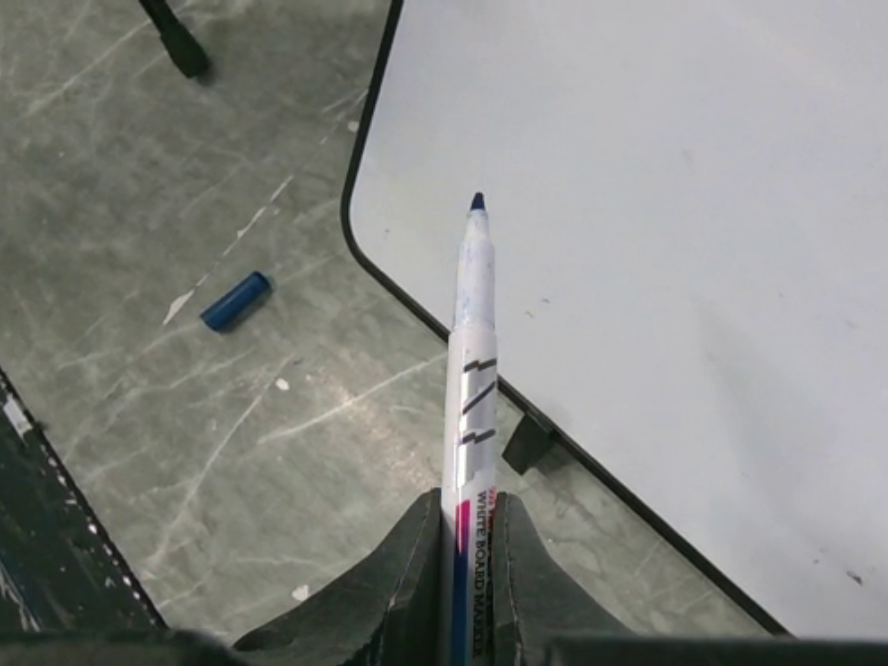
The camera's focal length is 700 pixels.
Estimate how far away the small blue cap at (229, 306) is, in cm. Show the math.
Real size ≈ 4.1 cm
Edges: (207, 326), (265, 278)
Size in the image = √((265 - 207)² + (326 - 278)²) = 75 px
Distance = focal length · real size / size in the image = 700 · 4.1 / 75 = 38.3 cm
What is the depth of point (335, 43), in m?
0.384
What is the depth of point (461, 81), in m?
0.267
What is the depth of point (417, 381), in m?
0.341
